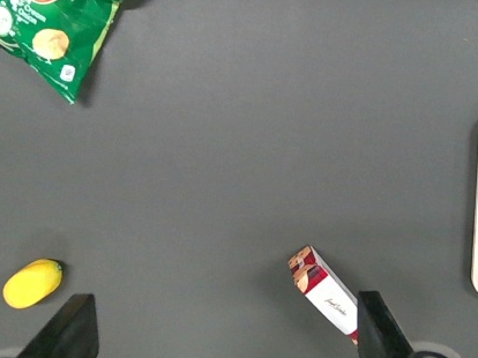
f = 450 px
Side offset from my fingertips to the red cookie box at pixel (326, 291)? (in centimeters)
10.2 right
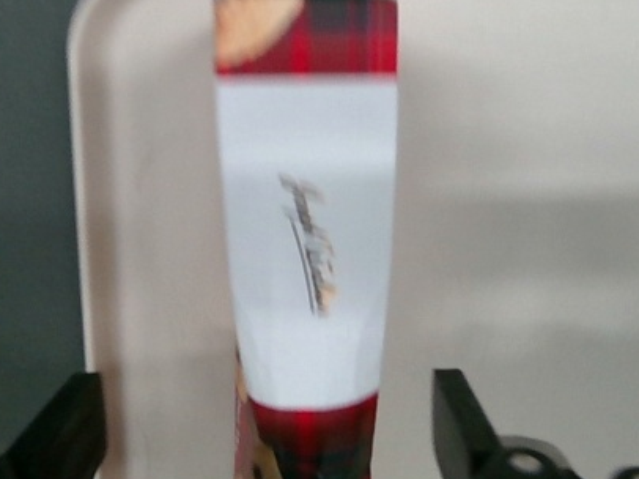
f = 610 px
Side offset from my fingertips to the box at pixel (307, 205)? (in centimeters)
1.2 right
